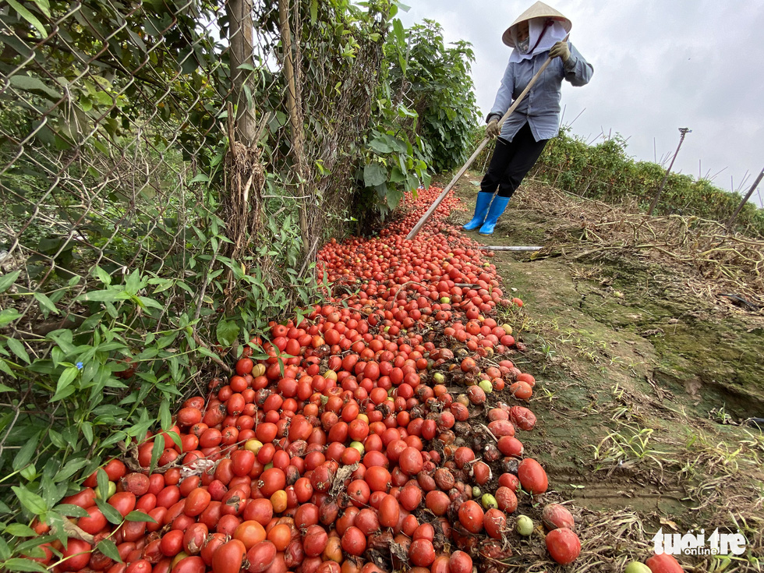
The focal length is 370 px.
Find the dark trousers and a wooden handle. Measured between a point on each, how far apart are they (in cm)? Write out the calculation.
Dark trousers: pixel (511, 162), depth ≈ 252.9 cm
Wooden handle: pixel (476, 153), depth ≈ 250.9 cm
Offset across the image ≈ 25.0 cm
Depth offset = 252.9 - 250.9 = 2.0 cm
Straight-line distance = sqrt(offset across the image^2 + depth offset^2) = sqrt(25.0^2 + 2.0^2) = 25.1 cm
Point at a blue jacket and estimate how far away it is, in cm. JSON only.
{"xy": [538, 94], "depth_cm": 236.0}
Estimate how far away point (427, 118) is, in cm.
371.3
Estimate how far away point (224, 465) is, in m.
1.116
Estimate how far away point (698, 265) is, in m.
1.892
